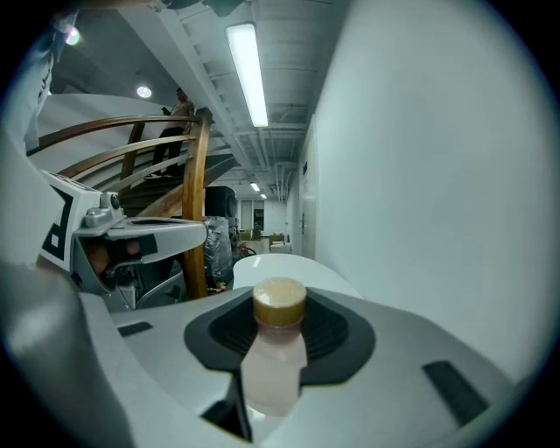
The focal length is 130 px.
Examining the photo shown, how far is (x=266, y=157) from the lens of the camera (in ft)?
6.069

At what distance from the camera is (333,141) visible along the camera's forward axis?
0.655m

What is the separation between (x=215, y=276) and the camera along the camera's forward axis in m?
1.207

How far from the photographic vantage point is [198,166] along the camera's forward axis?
87.6cm

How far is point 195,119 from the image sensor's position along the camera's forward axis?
2.621 feet

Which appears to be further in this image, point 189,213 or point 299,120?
point 299,120

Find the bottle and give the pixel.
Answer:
(274, 354)

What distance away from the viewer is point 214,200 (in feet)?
5.695

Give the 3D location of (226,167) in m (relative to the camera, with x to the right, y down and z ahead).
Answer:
(-0.723, -0.712, 1.591)

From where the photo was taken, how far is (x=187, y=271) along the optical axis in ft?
2.835

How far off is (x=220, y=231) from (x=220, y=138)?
108.0 centimetres

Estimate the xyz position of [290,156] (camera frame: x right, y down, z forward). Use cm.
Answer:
(14.0, -105.2, 198.9)

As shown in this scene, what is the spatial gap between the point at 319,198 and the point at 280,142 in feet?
3.827

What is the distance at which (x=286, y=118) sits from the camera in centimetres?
127.7

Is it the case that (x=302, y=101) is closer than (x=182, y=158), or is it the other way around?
(x=182, y=158)

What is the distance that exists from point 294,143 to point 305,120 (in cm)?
41.1

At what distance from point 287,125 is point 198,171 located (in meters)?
1.030
